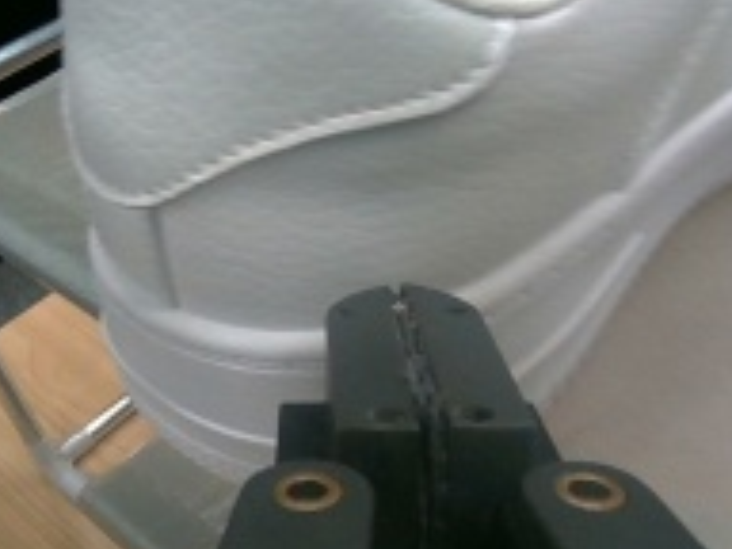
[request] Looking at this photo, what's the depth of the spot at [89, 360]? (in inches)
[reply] 17.3in
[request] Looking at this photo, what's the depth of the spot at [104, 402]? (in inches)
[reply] 16.4in
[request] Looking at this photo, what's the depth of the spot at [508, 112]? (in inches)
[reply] 4.2in
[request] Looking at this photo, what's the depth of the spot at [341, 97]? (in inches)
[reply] 3.9in
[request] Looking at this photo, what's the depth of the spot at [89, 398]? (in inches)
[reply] 16.5in
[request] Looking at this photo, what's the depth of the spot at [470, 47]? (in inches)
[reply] 3.9in
